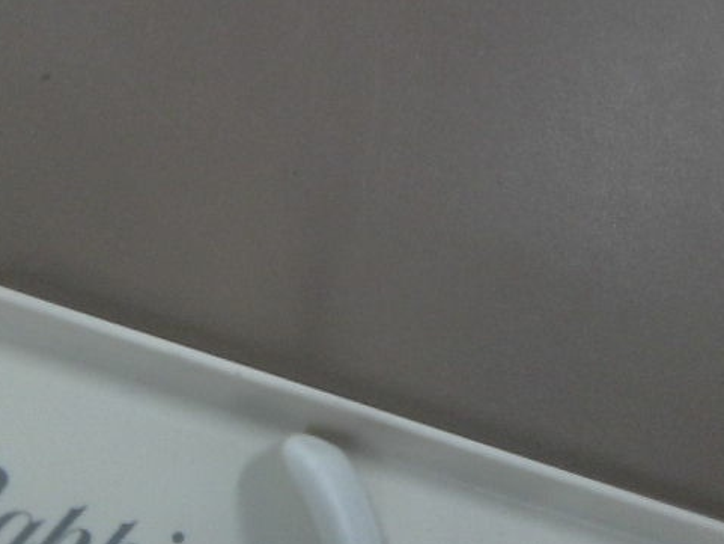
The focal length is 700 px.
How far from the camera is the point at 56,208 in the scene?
166 millimetres

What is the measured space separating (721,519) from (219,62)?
0.182 metres

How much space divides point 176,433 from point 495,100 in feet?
0.421

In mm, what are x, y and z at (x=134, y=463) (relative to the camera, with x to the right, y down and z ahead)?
(-51, 43, 155)

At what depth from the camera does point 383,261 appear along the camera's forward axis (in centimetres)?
18.5

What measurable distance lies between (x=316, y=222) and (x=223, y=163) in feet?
0.094

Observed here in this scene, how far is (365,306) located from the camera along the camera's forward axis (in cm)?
18.0

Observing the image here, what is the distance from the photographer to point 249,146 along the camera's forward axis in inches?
7.19

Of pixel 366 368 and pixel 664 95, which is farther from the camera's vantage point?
pixel 664 95

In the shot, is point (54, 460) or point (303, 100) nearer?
point (54, 460)

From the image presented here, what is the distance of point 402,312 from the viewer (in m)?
0.183

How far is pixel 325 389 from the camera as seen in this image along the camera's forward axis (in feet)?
0.565

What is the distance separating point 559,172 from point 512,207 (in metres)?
0.019

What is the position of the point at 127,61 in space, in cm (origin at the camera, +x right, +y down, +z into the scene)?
(-6.1, -5.5, 18.0)

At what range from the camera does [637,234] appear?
0.207m

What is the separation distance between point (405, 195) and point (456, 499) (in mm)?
79

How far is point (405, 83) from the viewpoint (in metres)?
0.200

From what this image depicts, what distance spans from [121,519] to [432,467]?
7.3 cm

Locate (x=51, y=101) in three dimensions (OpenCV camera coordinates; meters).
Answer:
(-0.078, -0.043, 0.172)

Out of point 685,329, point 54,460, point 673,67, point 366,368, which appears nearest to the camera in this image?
point 54,460

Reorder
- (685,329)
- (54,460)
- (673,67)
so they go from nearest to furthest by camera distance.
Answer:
(54,460), (685,329), (673,67)

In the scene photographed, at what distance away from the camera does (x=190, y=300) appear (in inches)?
6.65

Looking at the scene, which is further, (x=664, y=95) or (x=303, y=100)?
(x=664, y=95)
